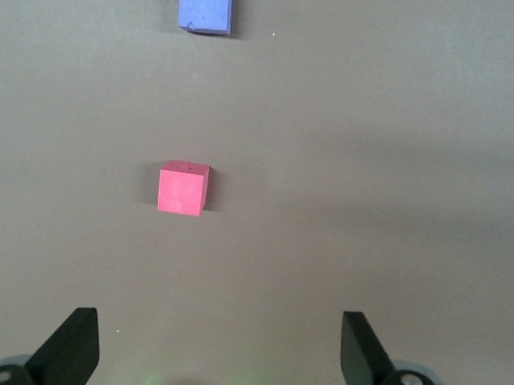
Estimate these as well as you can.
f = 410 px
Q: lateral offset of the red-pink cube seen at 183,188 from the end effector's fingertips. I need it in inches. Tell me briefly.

It's 3.0 in left.

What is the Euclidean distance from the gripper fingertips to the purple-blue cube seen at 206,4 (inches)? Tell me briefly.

That's about 17.3 in.

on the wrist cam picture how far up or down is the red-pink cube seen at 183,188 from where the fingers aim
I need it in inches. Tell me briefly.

0.5 in up.

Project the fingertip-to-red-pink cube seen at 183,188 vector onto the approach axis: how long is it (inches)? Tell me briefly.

15.8 in in the pointing direction.

